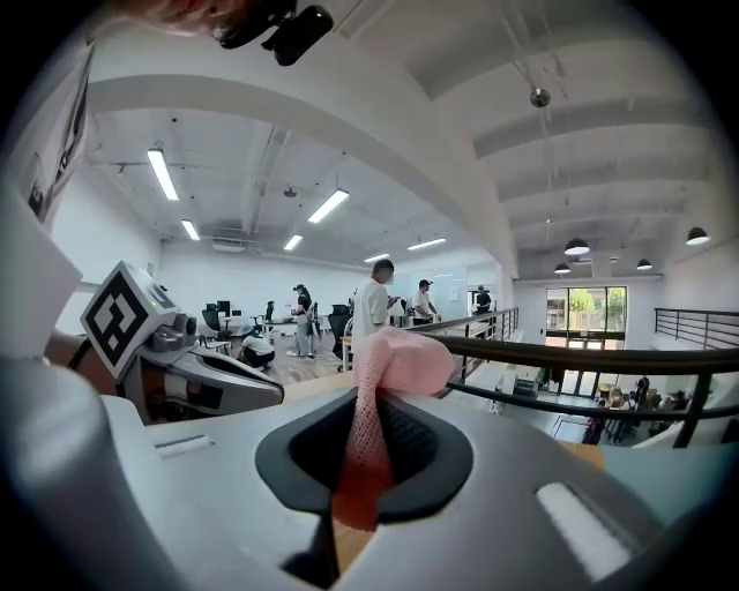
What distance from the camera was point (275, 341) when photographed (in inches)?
200.58

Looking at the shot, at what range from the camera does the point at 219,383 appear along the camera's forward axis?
0.343 feet

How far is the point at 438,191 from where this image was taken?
4.527 ft

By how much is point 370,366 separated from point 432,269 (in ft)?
20.520

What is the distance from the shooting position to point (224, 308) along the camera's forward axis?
425.7cm

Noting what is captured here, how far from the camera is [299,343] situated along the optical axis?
397.4cm

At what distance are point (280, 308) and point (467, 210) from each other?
5.614 meters

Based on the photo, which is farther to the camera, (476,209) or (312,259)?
(312,259)

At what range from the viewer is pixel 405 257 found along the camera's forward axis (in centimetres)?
649.2

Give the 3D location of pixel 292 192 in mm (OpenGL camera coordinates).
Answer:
(-1195, 1711, -2385)

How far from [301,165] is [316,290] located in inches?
161.37

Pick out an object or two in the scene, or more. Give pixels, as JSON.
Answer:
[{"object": "cloth", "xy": [378, 382]}]

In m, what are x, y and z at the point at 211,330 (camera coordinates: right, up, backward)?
(-2.965, -0.586, -2.635)

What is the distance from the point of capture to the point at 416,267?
246.48 inches

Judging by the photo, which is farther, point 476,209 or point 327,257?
point 327,257

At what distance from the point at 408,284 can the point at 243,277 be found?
5.667 m

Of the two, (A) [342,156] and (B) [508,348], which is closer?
(B) [508,348]

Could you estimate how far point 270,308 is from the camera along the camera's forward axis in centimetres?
432.9
